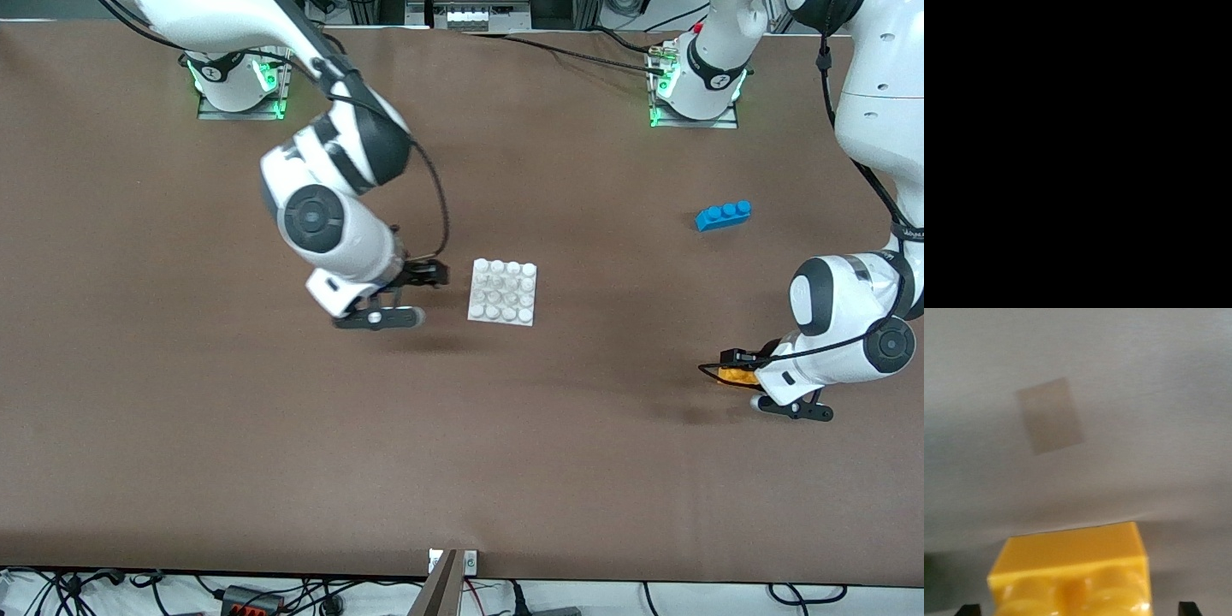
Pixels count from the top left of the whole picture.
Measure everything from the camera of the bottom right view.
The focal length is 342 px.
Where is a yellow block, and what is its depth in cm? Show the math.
Location: (1074, 597)
Endpoints: (994, 603), (1150, 583)
Apparent size = √((1150 - 994)² + (603 - 583)²) = 157 px
Actual size ≈ 6.1 cm
Depth = focal length × actual size / apparent size = 342 × 6.1 / 157 = 13.3 cm
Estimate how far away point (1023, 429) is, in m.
0.15
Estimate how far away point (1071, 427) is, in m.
0.15
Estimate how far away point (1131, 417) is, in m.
0.15
